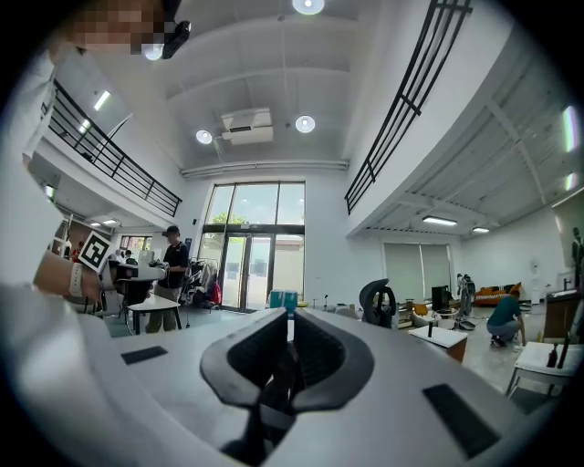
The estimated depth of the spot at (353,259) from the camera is 3.493 meters.
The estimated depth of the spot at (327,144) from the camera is 3.969 meters.
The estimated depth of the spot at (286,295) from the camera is 2.492 meters.
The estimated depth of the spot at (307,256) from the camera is 3.637 meters.
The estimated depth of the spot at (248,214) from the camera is 4.223 meters.
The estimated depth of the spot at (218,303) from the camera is 3.360 meters.
